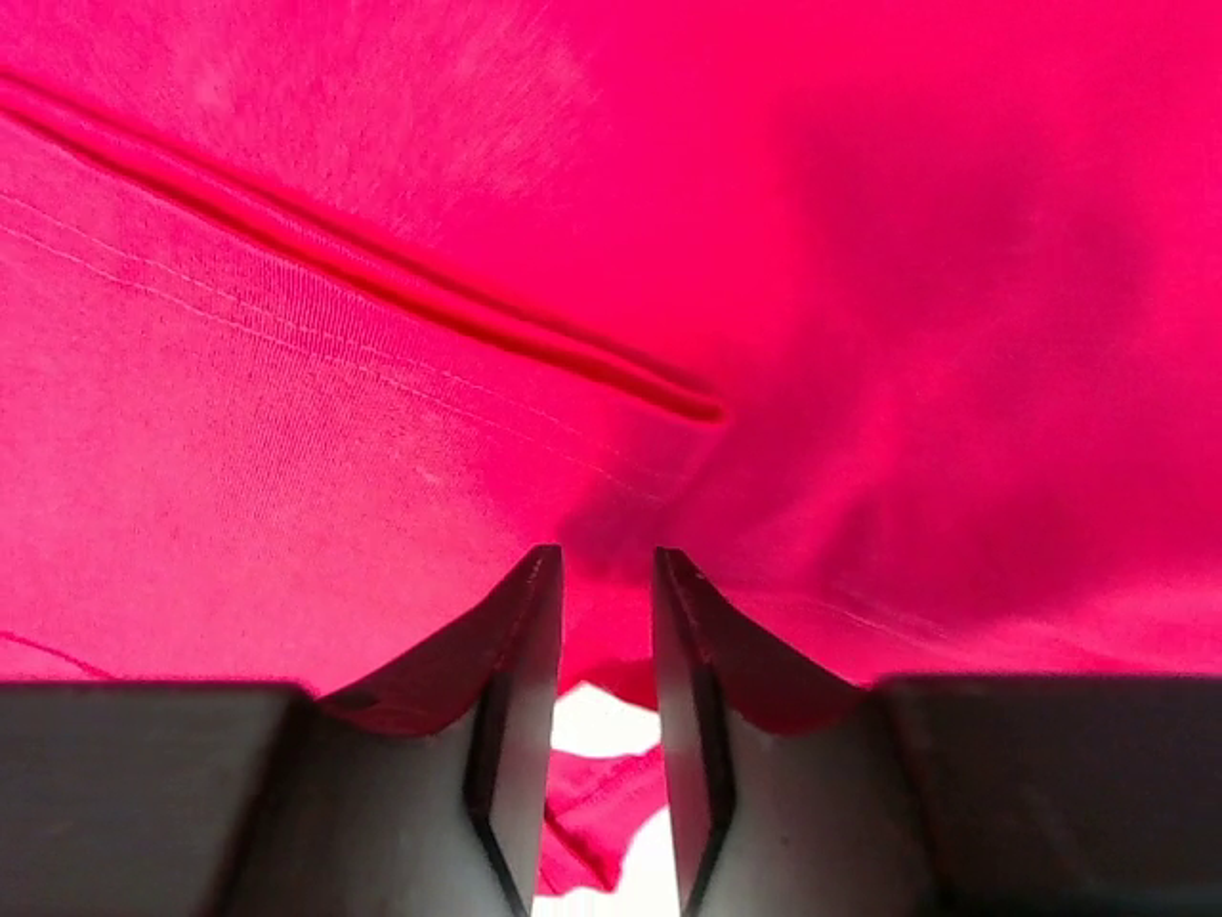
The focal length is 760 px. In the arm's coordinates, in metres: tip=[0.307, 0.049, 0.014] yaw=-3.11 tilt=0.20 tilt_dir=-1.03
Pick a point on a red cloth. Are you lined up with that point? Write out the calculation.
Red cloth: at (825, 297)
Spot straight below the gripper: (607, 540)
Offset right in the image ~ 0.035 m
Offset up in the image ~ 0.055 m
Image right, in the arm's axes = (cos(yaw), sin(yaw)) = (cos(-3.11), sin(-3.11)) = (-1.000, -0.032)
Image up, in the arm's axes = (-sin(yaw), cos(yaw)) = (0.032, -1.000)
Move = offset right * image right + offset up * image up = 0.035 * (-1.000, -0.032) + 0.055 * (0.032, -1.000) = (-0.033, -0.056) m
Target = tip + move = (0.307, 0.049) + (-0.033, -0.056) = (0.274, -0.007) m
Distance to move = sqrt((-0.033)**2 + (-0.056)**2) = 0.065 m
Lined up (within 0.02 m)? 0.065 >= 0.02, so no
